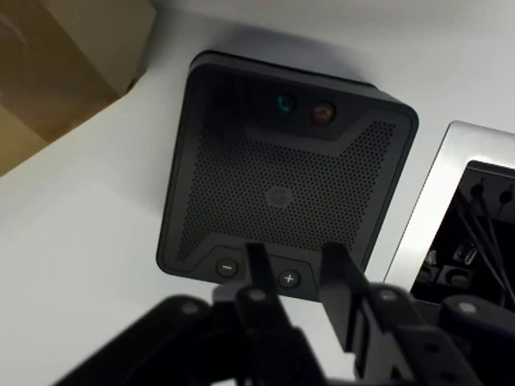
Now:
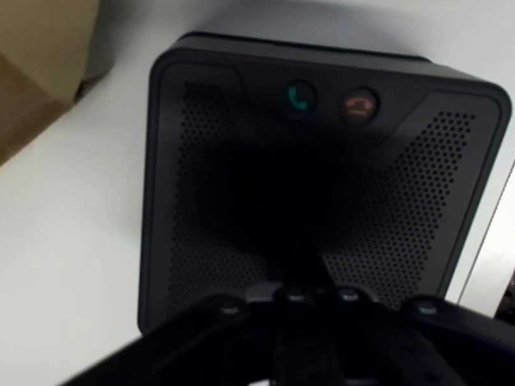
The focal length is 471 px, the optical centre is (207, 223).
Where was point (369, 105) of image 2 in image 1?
[329, 112]
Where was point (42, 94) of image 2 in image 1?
[106, 86]
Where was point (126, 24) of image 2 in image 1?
[158, 39]
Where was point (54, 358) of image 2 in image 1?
[67, 300]
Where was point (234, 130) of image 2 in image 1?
[239, 121]
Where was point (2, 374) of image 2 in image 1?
[21, 313]
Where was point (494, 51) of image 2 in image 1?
[421, 84]
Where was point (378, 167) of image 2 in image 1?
[333, 155]
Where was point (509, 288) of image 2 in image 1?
[426, 264]
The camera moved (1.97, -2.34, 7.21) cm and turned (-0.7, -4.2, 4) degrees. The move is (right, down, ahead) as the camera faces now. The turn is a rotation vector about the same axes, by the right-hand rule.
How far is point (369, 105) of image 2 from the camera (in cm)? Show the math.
Same point in image 1: (329, 112)
Lens distortion: small
With the camera's turn undone = (329, 112) rotated by (0.7, 4.2, -4) degrees = (359, 94)
Disparity in y = 94 − 105 = -11 px
Pixels from centre = 94 − 223 = -129 px
Depth = (focal length × move down − pixels from centre × move ahead) / disparity = (471 × (-2.34) − (-129) × 7.21) / (-11) = (-1102.14 − (-930.09)) / (-11) = -172.05 / (-11) = 15.6 cm
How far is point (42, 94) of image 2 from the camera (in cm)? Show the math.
Same point in image 1: (106, 86)
Lens distortion: small
With the camera's turn undone = (106, 86) rotated by (0.7, 4.2, -4) degrees = (132, 88)
Disparity in x = 132 − 42 = 90 px
Pixels from centre = 132 − 207 = -75 px
Depth = (focal length × move right − pixels from centre × move ahead) / disparity = (471 × 1.97 − (-75) × 7.21) / 90 = (927.87 − (-540.75)) / 90 = 1468.62 / 90 = 16.3 cm
